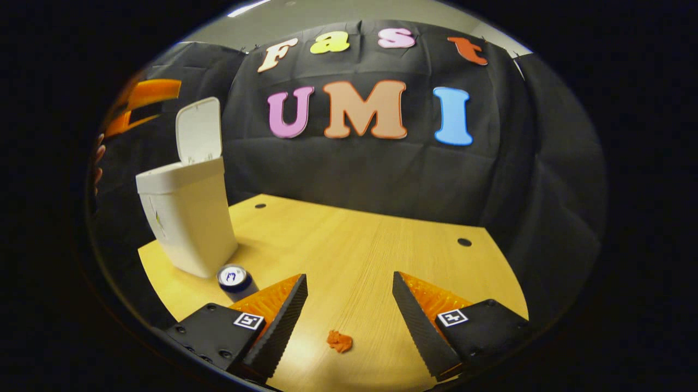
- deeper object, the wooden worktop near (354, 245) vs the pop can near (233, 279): the wooden worktop
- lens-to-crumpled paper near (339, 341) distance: 19.9 centimetres
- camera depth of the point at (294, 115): 74.8 centimetres
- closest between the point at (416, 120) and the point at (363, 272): the point at (363, 272)
